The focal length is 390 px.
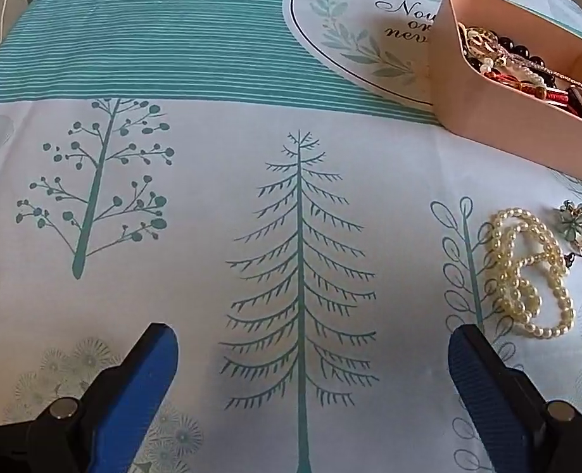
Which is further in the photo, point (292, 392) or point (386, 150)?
point (386, 150)

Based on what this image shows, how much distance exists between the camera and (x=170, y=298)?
0.155 meters

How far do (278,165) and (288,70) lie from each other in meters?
0.072

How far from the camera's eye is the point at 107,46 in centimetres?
21.8

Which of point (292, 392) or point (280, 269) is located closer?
point (292, 392)

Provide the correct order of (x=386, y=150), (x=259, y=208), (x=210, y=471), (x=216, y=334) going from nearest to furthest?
(x=210, y=471), (x=216, y=334), (x=259, y=208), (x=386, y=150)

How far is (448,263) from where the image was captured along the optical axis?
176 millimetres

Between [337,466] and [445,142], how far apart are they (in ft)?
0.586

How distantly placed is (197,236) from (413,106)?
14.9 centimetres

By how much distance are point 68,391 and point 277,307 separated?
9.7cm

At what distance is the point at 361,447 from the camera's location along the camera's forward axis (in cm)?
13.7

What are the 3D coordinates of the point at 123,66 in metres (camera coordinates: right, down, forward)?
(-0.106, -0.105, 0.211)

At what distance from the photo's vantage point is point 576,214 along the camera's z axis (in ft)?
0.601

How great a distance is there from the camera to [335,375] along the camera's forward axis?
5.81 inches

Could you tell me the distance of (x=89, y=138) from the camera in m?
0.186

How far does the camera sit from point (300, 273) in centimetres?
16.6

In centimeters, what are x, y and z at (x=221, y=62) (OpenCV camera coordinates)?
(-4.3, -10.6, 21.8)

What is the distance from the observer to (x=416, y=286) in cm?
16.9

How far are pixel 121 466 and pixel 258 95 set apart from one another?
7.50 inches

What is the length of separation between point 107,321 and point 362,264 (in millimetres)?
113

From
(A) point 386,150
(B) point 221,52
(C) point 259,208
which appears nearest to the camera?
(C) point 259,208

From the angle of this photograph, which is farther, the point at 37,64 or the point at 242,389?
the point at 37,64

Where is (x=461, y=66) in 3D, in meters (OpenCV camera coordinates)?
(0.091, -0.092, 0.182)
